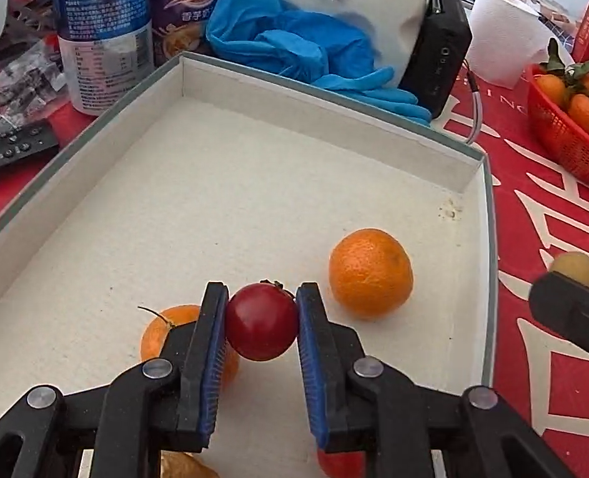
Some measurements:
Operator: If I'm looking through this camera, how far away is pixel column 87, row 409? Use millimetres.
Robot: I'd say 70mm.
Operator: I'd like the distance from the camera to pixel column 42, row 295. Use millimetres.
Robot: About 146mm from the camera.
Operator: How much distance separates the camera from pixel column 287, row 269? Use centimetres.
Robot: 17.9cm or so.
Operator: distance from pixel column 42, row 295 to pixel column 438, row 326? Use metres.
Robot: Somewhere around 0.185m.
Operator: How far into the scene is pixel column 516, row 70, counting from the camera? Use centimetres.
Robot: Pixel column 516, row 70 sits about 35.1cm away.
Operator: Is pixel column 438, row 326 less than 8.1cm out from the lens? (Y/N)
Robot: N
